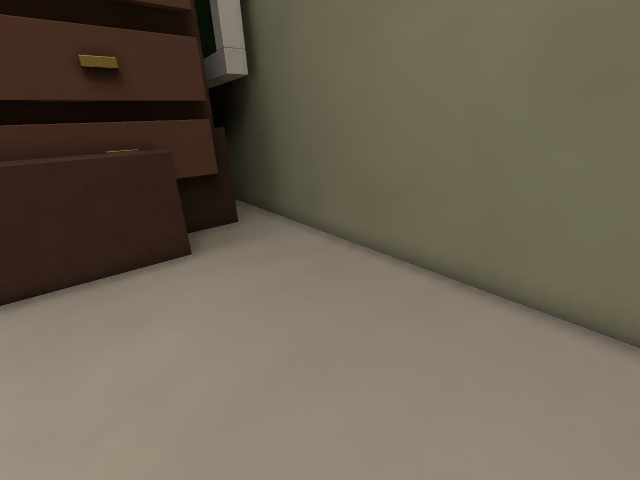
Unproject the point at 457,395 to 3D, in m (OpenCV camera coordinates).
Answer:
(0.135, 0.152, 0.302)

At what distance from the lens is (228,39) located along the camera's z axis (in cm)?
78.1

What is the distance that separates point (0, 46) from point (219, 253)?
1.639 ft

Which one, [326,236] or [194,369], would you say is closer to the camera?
[194,369]

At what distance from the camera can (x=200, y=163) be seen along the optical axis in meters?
0.757

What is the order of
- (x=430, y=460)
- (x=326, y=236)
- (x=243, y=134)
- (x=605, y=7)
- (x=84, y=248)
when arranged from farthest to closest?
(x=243, y=134) > (x=326, y=236) > (x=84, y=248) > (x=605, y=7) > (x=430, y=460)

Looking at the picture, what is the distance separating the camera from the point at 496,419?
0.276m

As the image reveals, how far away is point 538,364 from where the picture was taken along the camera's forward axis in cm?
33.4

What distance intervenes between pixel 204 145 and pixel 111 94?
201mm

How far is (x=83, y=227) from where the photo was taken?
0.548 m

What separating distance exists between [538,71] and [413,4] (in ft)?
0.701

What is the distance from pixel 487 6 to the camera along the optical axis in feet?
1.254

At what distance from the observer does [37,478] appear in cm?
24.7

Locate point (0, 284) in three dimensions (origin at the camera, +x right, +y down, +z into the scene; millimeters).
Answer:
(-519, 72, 500)

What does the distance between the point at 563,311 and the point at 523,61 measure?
1.038 ft

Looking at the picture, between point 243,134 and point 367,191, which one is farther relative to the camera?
point 243,134

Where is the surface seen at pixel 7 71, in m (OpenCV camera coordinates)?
(-0.535, -0.288, 0.527)

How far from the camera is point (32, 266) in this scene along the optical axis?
519 mm

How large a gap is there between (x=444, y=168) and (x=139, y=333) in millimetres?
505

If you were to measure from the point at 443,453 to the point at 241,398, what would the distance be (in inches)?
7.48

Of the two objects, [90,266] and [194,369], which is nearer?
[194,369]

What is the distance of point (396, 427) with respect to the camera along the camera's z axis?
273 mm

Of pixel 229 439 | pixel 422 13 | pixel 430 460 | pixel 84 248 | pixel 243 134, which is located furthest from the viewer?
pixel 243 134
